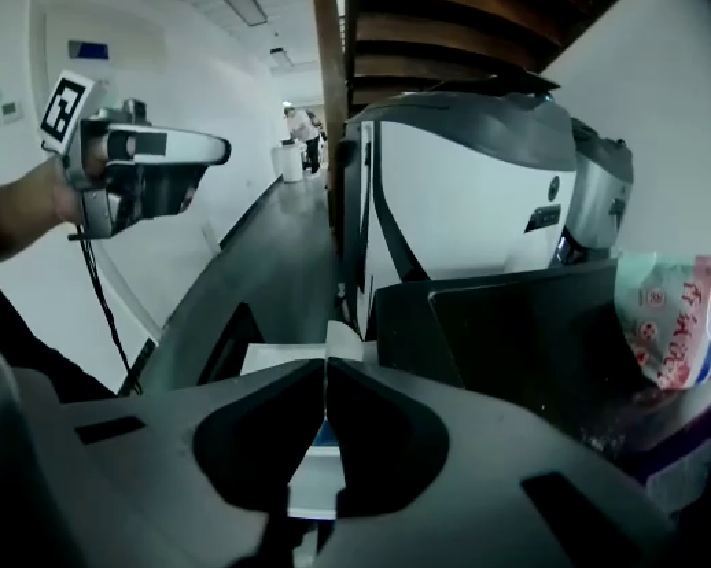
Let me know the depth of pixel [367, 89]. In m, please.
Answer: About 1.06 metres.
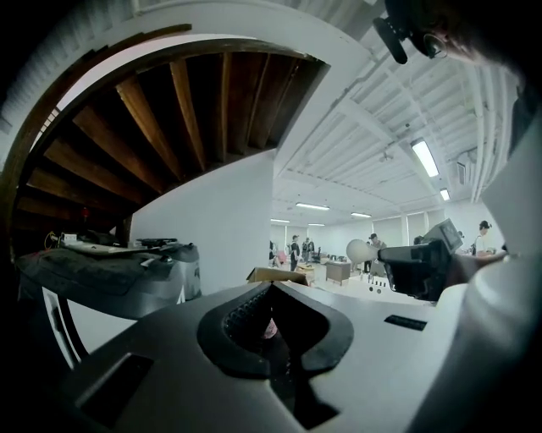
Let me know the depth of pixel [201, 151]. In m, please.
Answer: About 1.14 metres.
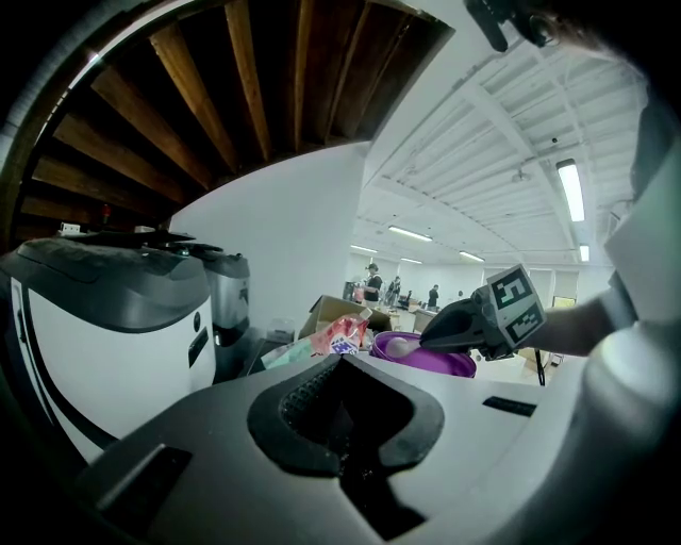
Let me know the depth of pixel [438, 146]. In m, please.
Answer: About 1.30 metres.
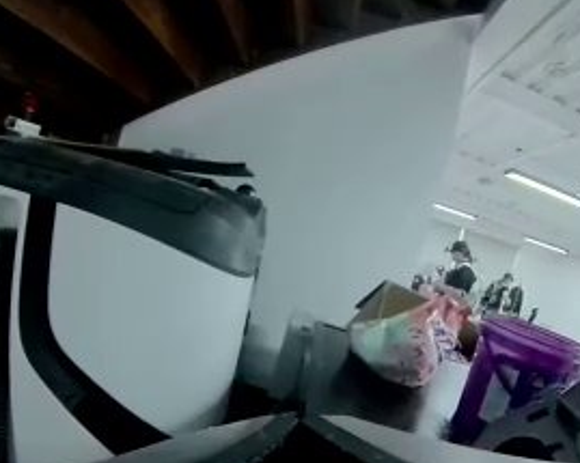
Let me know the depth of pixel [149, 197]. In m, please.
Answer: About 0.40 metres.
